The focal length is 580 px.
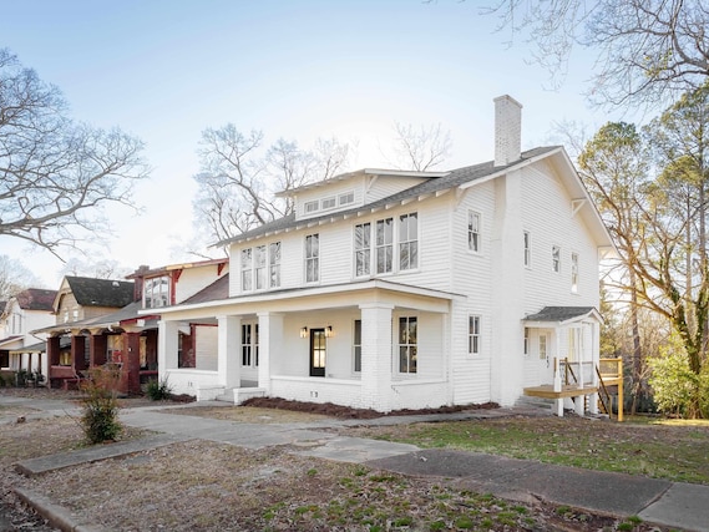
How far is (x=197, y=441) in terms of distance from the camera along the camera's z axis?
10470mm

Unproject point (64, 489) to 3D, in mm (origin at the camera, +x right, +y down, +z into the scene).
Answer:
(-3810, 2930, 7731)

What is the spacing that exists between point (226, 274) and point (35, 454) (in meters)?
17.3

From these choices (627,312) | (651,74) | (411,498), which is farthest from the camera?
(627,312)

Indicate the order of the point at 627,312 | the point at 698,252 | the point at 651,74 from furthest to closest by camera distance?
1. the point at 627,312
2. the point at 698,252
3. the point at 651,74

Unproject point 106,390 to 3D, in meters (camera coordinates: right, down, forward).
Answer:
(-4.52, 2.28, 10.73)

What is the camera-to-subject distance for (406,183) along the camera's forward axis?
19.1m

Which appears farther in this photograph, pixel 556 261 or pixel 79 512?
pixel 556 261

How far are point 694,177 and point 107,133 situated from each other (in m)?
27.0

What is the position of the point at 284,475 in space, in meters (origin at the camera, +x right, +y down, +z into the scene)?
(-0.90, 2.72, 7.57)

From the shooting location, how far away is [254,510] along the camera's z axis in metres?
6.18

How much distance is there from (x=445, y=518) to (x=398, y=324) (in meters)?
11.9

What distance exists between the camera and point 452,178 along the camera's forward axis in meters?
18.0

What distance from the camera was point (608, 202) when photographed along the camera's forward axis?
88.6 ft

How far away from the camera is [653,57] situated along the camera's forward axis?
962 centimetres

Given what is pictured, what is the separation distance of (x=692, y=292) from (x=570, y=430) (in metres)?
18.5

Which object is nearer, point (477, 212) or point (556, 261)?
point (477, 212)

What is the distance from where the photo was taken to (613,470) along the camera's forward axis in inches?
294

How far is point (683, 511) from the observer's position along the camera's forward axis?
5.49m

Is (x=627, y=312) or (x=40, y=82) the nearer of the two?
(x=40, y=82)

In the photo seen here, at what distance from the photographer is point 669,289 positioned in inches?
976

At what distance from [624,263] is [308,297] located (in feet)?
58.8

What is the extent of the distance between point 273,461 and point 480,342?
392 inches
